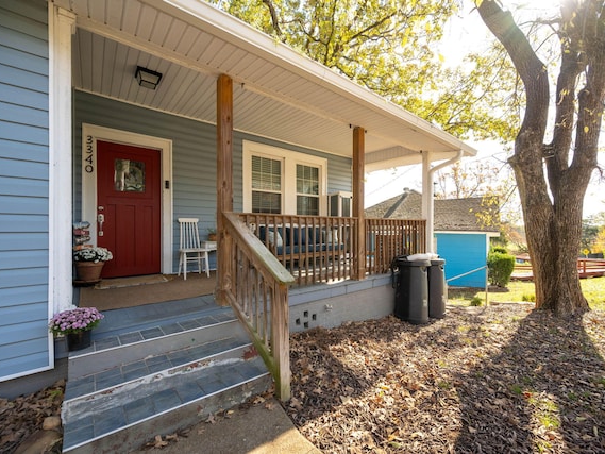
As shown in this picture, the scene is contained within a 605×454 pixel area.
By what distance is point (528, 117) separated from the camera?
475cm

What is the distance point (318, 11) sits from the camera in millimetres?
6048

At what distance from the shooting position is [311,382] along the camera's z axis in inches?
99.5

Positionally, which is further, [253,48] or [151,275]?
[151,275]

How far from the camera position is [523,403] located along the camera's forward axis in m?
2.26

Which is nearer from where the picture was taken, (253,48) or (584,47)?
(253,48)

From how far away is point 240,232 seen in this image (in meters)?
2.73

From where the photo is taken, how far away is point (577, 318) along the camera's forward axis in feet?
13.6

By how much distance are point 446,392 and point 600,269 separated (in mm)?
16941

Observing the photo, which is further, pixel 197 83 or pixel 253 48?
pixel 197 83

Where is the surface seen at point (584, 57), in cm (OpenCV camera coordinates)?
(443, -265, 435)

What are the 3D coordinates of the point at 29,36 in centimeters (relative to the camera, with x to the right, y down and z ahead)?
(-201, -141, 224)

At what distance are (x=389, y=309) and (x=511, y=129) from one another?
18.5ft

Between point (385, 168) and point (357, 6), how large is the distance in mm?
3785

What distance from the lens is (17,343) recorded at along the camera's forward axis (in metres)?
2.18

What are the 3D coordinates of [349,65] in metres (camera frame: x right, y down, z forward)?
(1.37, -4.68, 8.33)

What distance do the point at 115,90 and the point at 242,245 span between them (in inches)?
126

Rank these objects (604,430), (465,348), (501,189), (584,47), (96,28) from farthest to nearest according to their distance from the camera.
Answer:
(501,189), (584,47), (465,348), (96,28), (604,430)

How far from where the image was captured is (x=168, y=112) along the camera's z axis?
190 inches

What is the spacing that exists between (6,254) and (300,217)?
2542mm

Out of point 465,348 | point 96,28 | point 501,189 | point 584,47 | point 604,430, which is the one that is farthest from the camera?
point 501,189

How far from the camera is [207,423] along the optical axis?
2.04m

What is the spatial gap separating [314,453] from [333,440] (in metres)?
0.18
